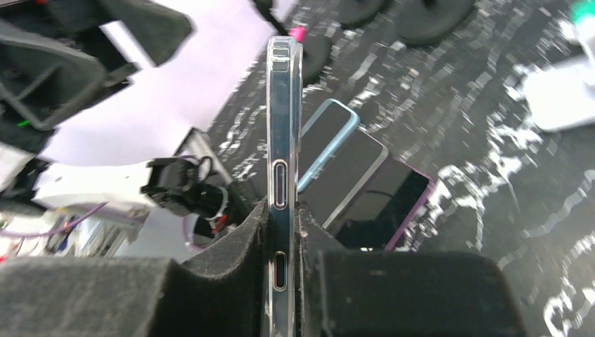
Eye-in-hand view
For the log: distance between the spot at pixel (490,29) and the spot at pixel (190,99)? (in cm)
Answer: 65.0 centimetres.
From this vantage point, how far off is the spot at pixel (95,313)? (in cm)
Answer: 3.0 centimetres.
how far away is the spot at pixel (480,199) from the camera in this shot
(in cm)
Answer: 30.1 centimetres.
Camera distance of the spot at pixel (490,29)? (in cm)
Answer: 36.7 centimetres.
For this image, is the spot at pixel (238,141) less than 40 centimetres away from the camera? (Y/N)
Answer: N.
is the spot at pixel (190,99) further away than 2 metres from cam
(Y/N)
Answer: N.
